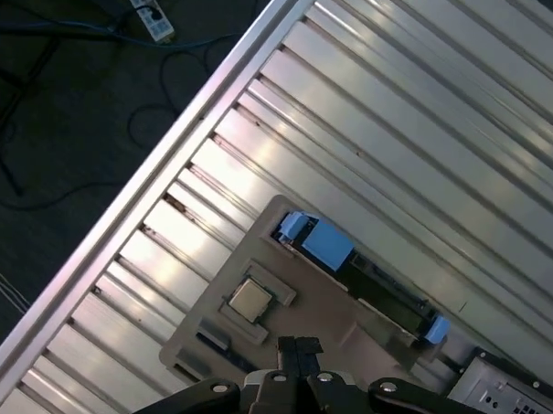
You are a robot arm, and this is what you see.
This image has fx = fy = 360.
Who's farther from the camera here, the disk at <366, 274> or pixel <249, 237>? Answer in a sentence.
Pixel <249, 237> lies farther out.
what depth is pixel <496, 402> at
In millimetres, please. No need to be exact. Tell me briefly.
Somewhere near 327 mm.
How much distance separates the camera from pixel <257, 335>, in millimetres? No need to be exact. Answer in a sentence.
Its depth is about 351 mm.
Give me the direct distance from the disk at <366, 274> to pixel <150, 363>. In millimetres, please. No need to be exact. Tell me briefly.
Roughly 260 mm in a straight line.
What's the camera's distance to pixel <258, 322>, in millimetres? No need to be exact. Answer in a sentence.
I'd estimate 356 mm.
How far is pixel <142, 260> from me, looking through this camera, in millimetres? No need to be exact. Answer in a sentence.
The camera is 368 mm from pixel <142, 260>.
